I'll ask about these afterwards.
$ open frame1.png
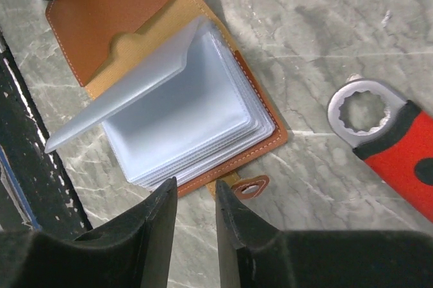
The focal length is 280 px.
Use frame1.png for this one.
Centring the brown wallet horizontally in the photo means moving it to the right.
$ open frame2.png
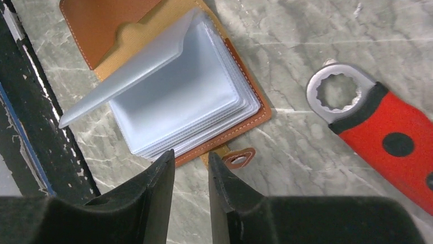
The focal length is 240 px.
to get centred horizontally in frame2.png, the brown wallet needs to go right.
